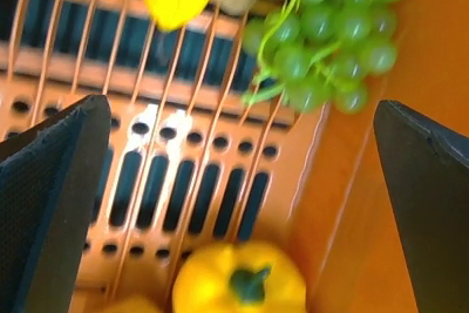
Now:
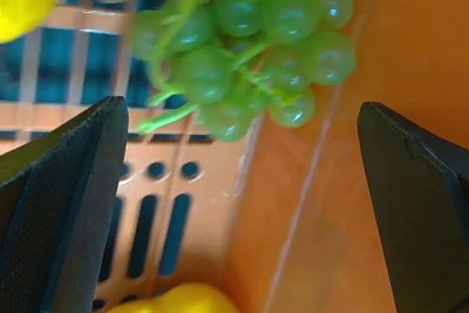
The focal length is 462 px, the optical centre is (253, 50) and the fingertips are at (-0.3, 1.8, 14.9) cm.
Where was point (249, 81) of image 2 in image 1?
[321, 73]
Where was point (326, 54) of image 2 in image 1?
[376, 51]
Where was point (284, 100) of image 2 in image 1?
[346, 87]
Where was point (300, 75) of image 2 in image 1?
[358, 65]
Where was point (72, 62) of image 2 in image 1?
[200, 54]
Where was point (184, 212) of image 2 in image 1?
[262, 188]
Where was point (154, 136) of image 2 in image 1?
[247, 116]
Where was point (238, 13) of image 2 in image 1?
[317, 23]
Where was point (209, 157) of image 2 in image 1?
[285, 143]
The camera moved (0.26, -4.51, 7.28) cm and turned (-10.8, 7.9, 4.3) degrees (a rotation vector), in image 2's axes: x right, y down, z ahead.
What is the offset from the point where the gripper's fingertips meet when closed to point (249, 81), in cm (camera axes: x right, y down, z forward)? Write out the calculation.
In image 1: (321, 73)
Lens distortion: small
With the camera's turn undone = (321, 73) rotated by (10.8, -7.9, -4.3) degrees = (255, -17)
Parallax in y = -17 − 81 = -98 px
Pixels from centre = -17 − 50 = -67 px
Depth = (focal length × move down − pixels from centre × move ahead) ÷ parallax = (462 × (-4.51) − (-67) × 7.28) ÷ (-98) = (-2083.62 − (-487.76)) ÷ (-98) = -1595.86 ÷ (-98) = 16.3 cm
Right of the camera = (x − centre x) × depth ÷ focal length = (249 − 253) × 16.3 ÷ 462 = -0.1 cm
Down from the camera = (y − centre y) × depth ÷ focal length = (81 − 50) × 16.3 ÷ 462 = 1.1 cm
Offset = (right, down, depth) − fingertips = (-0.1, 1.1, 16.3) − (-0.3, 1.8, 14.9) = (0.2, -0.7, 1.4) cm
Between the fingers? maybe
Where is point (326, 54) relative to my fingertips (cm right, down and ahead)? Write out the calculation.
In image 1: (376, 51)
Lens distortion: small
With the camera's turn undone = (376, 51) rotated by (10.8, -7.9, -4.3) degrees = (308, -43)
Parallax in y = -43 − 54 = -97 px
Pixels from centre = -43 − 50 = -93 px
Depth = (focal length × move down − pixels from centre × move ahead) ÷ parallax = (462 × (-4.51) − (-93) × 7.28) ÷ (-97) = (-2083.62 − (-677.04)) ÷ (-97) = -1406.58 ÷ (-97) = 14.5 cm
Right of the camera = (x − centre x) × depth ÷ focal length = (326 − 253) × 14.5 ÷ 462 = 2.3 cm
Down from the camera = (y − centre y) × depth ÷ focal length = (54 − 50) × 14.5 ÷ 462 = 0.1 cm
Offset = (right, down, depth) − fingertips = (2.3, 0.1, 14.5) − (-0.3, 1.8, 14.9) = (2.6, -1.7, -0.4) cm
Between the fingers? maybe
